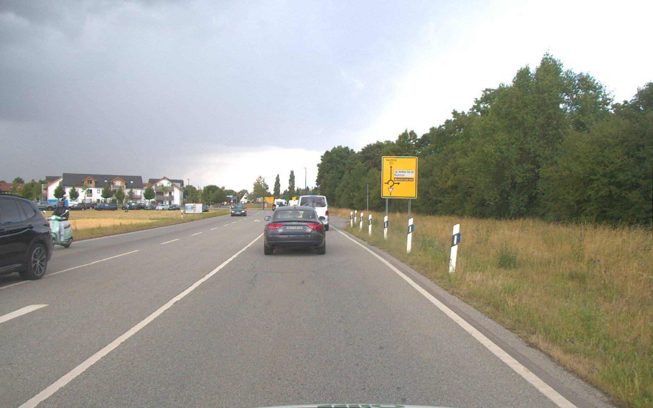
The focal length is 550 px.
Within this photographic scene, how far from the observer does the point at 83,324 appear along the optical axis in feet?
22.8

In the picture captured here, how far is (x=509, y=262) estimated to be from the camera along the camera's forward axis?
1323 centimetres

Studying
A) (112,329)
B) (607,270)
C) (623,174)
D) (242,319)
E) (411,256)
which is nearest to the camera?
(112,329)

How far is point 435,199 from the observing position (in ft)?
168

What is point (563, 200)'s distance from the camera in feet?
93.7

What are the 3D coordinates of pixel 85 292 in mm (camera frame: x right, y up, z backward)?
(-4218, -1500, -9409)

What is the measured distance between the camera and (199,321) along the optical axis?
7102mm

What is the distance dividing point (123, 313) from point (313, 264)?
655 centimetres

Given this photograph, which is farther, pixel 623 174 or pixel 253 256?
pixel 623 174

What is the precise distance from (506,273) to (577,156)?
662 inches

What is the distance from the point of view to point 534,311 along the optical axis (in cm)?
740

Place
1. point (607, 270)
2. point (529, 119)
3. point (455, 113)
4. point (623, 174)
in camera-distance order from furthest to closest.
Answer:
point (455, 113), point (529, 119), point (623, 174), point (607, 270)

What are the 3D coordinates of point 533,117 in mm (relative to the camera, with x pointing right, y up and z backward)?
(11955, 4690, -32593)

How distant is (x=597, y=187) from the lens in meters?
23.4

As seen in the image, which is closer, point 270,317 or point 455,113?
point 270,317

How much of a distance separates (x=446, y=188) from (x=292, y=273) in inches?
1524

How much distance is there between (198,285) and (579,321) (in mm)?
6650

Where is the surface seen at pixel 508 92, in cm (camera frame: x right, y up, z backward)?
(1103, 643, -3427)

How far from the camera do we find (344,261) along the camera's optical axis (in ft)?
47.1

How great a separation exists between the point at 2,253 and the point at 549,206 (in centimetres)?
2939

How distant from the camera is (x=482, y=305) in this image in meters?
8.23

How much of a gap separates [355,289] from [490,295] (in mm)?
2359

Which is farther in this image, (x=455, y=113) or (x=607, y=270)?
(x=455, y=113)
